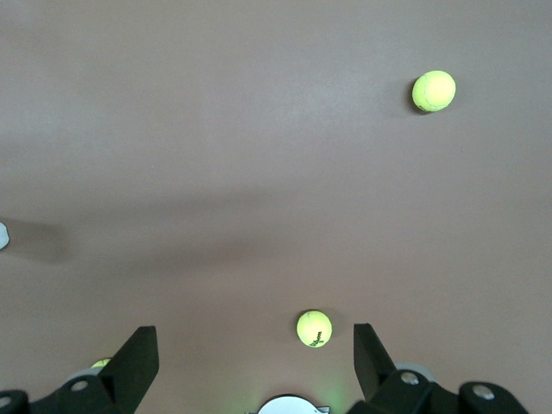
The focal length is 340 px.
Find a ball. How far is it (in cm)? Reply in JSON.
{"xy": [434, 90], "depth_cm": 53.8}
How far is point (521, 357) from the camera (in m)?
0.697
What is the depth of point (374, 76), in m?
0.587
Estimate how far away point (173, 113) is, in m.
0.605
